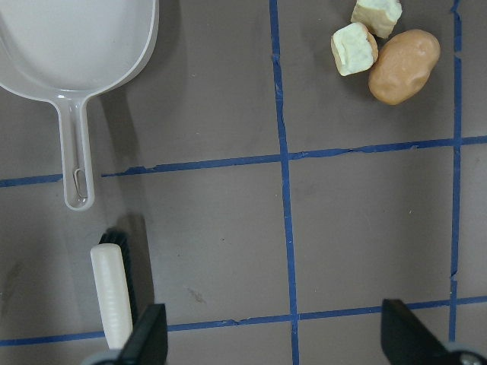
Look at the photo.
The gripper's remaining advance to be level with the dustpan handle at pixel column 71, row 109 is 26.5 centimetres.
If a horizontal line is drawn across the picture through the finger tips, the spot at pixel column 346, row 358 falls below it.
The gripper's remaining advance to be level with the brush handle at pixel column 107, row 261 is 27.9 centimetres.
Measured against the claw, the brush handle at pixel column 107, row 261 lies left.
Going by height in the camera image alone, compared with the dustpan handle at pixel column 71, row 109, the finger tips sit lower.
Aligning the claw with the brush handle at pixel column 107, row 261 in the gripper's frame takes 18.6 centimetres left and 7.4 centimetres down.
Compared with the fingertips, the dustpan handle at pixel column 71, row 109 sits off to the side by 21.4 centimetres left.
